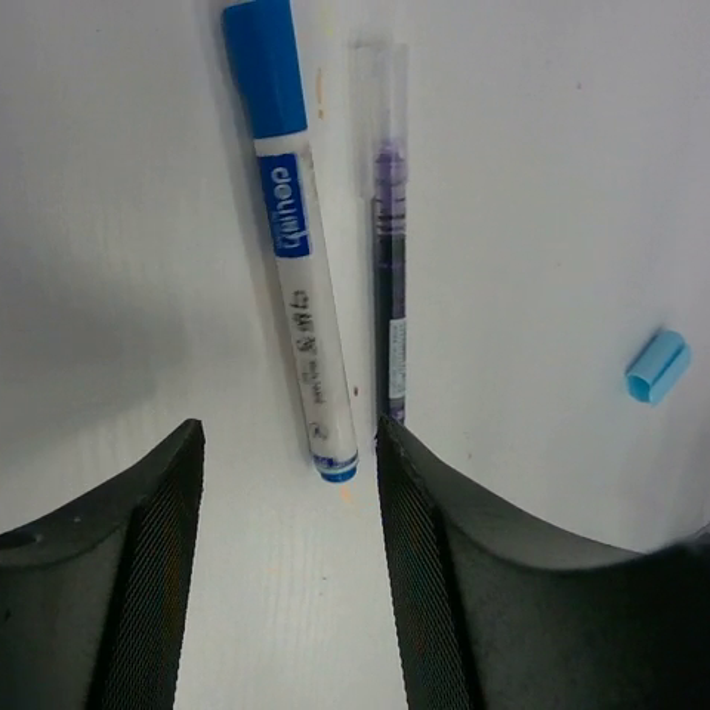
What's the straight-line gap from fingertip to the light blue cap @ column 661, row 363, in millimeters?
265
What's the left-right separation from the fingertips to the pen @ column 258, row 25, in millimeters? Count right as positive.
-7
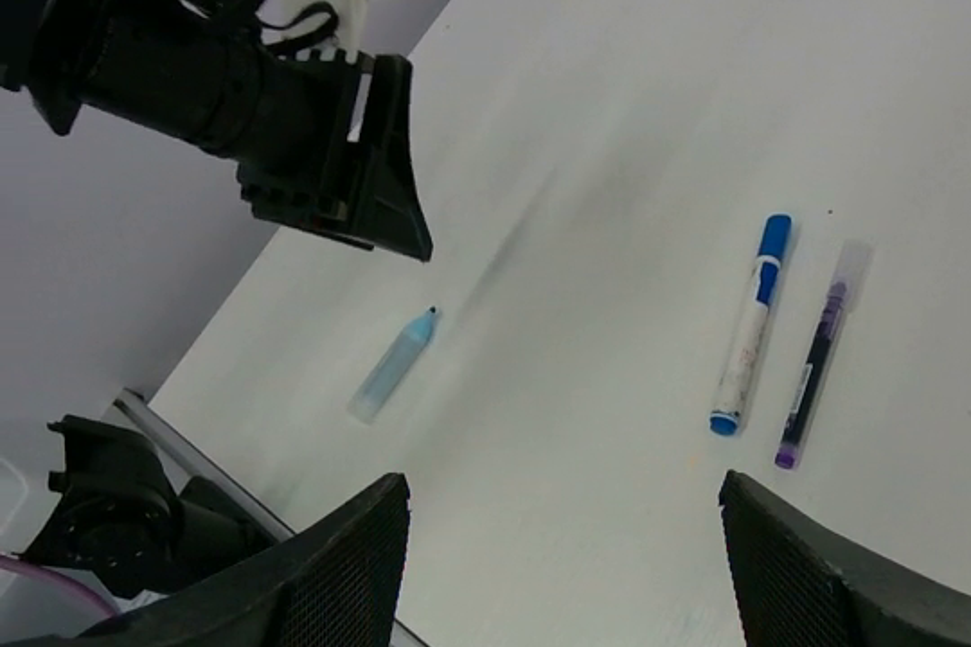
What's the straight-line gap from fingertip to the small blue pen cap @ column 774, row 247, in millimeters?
317
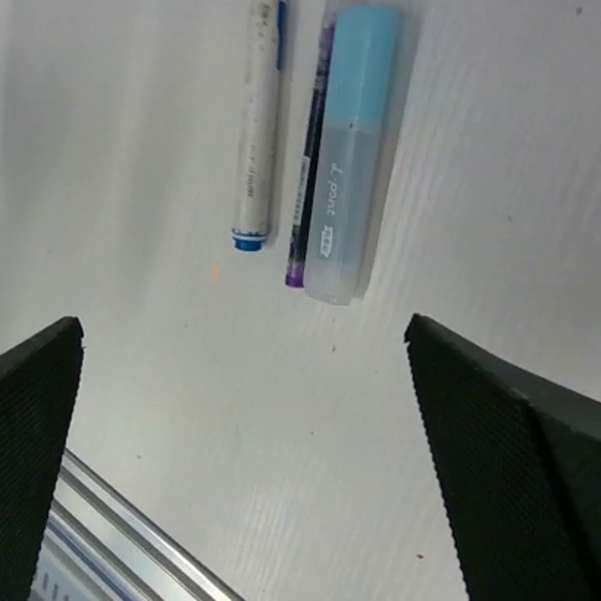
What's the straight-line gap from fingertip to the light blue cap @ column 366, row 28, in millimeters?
131
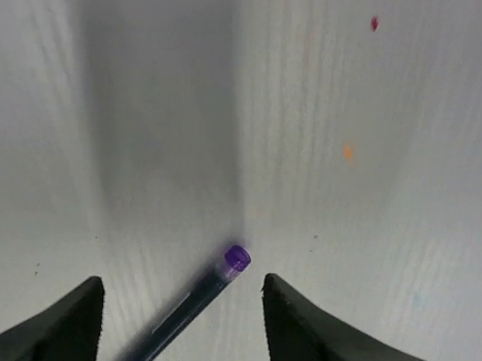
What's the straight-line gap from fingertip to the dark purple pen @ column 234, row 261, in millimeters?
30
